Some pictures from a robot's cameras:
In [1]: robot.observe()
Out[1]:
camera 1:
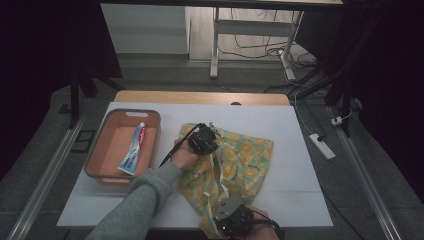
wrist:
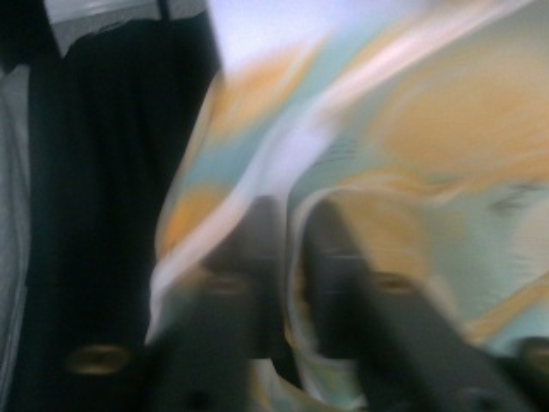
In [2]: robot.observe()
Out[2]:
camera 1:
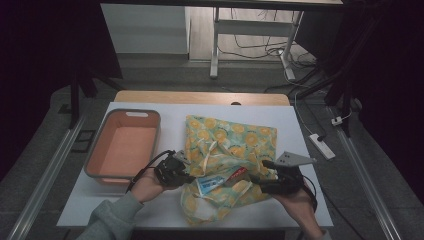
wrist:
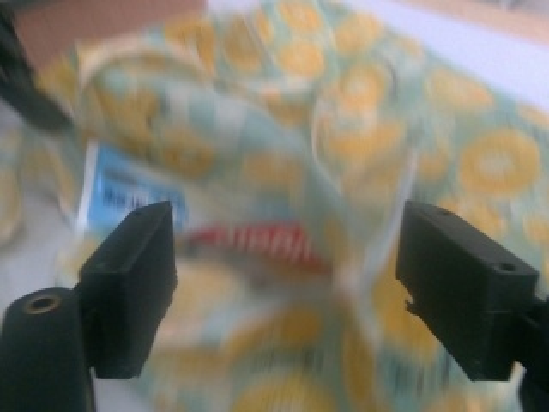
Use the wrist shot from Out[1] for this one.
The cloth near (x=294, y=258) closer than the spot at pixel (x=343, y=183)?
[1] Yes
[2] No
1

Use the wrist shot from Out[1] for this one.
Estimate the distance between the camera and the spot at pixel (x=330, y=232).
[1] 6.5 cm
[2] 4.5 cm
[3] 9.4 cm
3

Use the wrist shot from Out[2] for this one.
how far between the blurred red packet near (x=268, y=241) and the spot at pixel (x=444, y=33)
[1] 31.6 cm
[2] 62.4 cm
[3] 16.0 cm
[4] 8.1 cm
1

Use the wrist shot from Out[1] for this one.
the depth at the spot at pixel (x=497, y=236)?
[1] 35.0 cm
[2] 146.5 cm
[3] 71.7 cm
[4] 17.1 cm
4

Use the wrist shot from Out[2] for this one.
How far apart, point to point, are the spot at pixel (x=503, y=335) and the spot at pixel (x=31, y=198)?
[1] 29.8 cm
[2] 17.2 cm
1

